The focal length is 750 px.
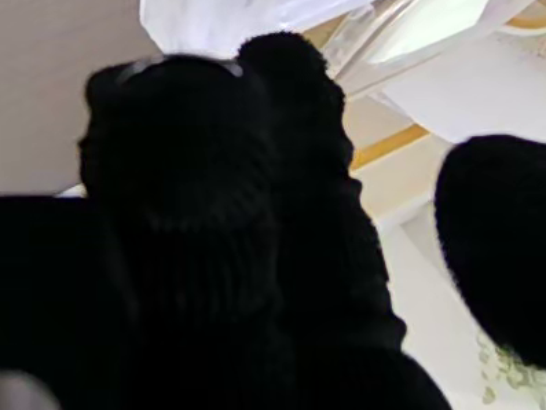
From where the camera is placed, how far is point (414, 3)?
0.30 metres

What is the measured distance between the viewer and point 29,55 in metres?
0.27

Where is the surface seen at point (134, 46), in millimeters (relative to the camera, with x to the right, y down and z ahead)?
(-60, -69, 316)

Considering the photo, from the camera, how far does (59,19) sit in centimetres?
25.9

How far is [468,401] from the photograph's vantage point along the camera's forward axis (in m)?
0.45

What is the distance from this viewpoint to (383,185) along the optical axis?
502mm

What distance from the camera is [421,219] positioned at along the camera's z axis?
1.627 ft

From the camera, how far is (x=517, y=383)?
1.520 ft

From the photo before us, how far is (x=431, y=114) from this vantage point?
0.54 meters

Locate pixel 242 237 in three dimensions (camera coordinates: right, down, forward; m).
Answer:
(-0.004, 0.003, 0.088)

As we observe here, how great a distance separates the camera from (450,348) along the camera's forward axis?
463mm
